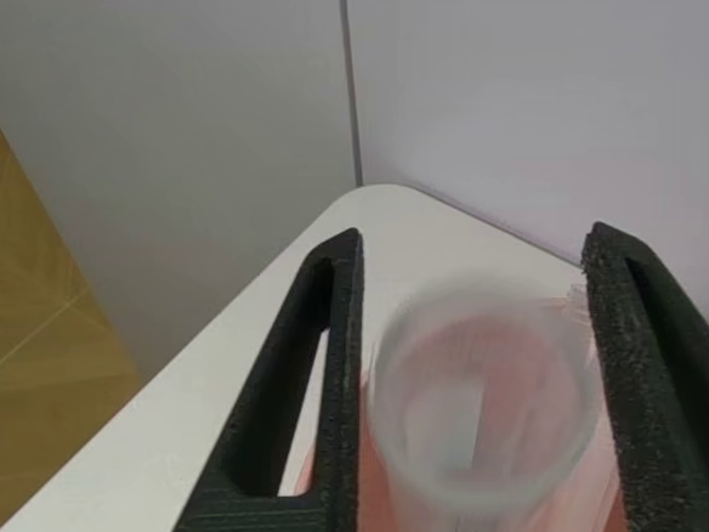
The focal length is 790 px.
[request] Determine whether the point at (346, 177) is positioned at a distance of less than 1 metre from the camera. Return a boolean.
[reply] True
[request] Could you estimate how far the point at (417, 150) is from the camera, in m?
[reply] Approx. 0.359 metres.
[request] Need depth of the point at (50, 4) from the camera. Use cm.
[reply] Approx. 48.7 centimetres.
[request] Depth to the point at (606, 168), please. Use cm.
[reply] Approx. 29.4 centimetres.
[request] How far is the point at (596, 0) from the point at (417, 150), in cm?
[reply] Approx. 12.5 centimetres.
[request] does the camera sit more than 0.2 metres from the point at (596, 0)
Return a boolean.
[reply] True
